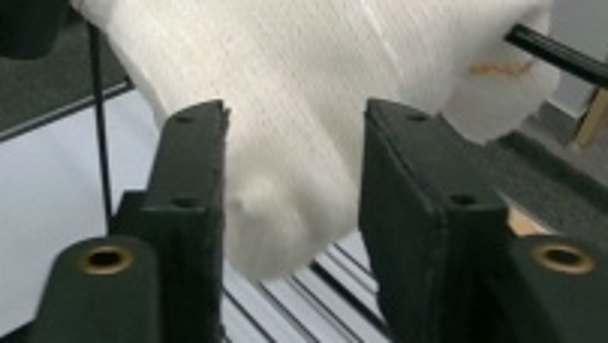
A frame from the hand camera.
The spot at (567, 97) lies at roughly 145.3 cm from the camera.
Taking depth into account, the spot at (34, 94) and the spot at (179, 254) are 153.7 cm apart.
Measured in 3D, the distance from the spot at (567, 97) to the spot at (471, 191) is 148.6 cm.
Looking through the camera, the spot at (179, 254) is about 7.3 cm away.
